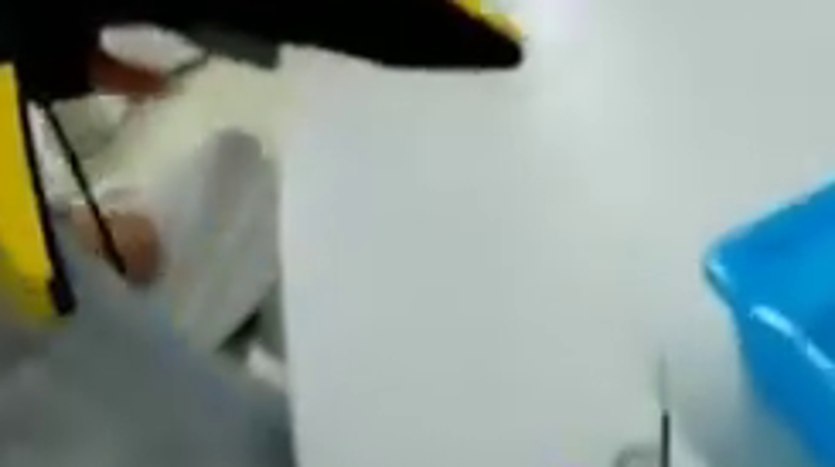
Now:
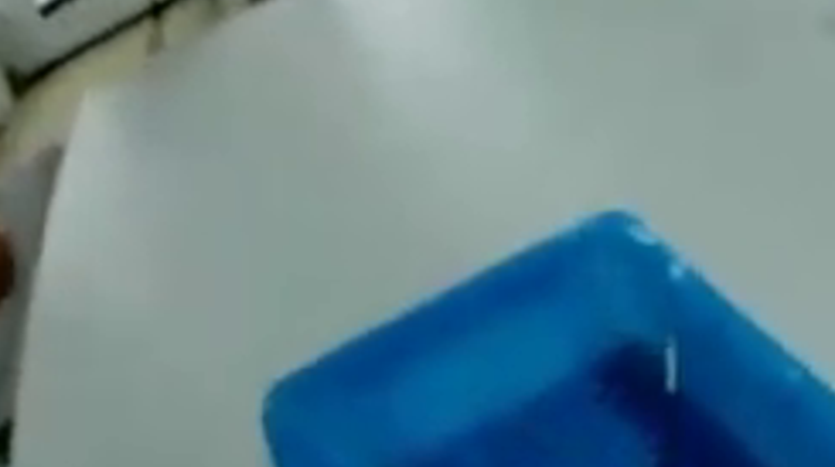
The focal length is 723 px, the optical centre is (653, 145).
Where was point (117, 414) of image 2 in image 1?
[424, 334]
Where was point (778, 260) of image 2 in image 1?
out of view
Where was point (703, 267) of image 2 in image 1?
out of view
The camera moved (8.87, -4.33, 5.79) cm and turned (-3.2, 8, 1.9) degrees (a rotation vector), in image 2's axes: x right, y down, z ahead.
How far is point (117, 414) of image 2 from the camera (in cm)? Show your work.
In image 1: (424, 334)
Lens distortion: too large to triangulate
Depth by eye: about 22.9 cm
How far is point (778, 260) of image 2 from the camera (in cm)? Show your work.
In image 1: out of view, so can't triangulate
Depth by eye: about 26.3 cm
